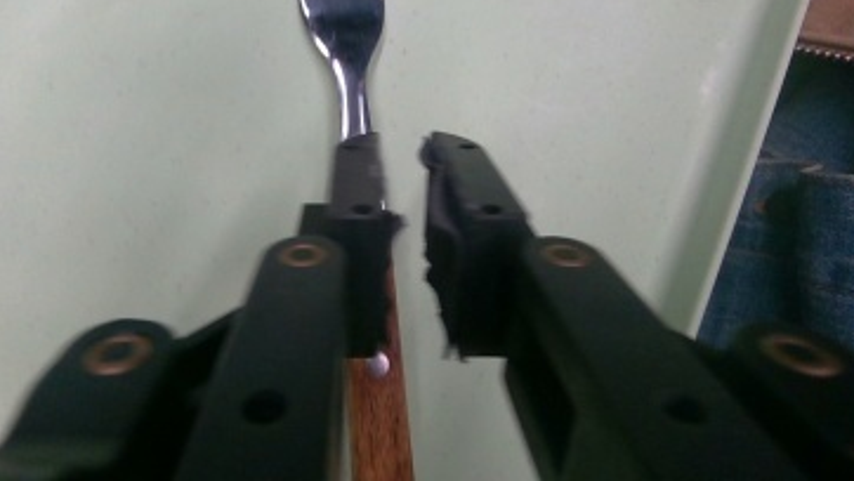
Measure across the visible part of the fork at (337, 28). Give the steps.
Physical span ~ 2.0 cm
Edges: (310, 28), (380, 28)
Apparent span = 380 - 310 = 70 px
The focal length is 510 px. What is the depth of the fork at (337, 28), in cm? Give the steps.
Depth = focal length * physical span / apparent span = 510 * 2.0 / 70 = 14.6 cm
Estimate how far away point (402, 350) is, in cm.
13.9
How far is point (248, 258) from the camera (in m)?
0.136
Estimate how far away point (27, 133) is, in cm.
13.2
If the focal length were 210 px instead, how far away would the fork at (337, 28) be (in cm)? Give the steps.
Depth = focal length * physical span / apparent span = 210 * 2.0 / 70 = 6.0 cm
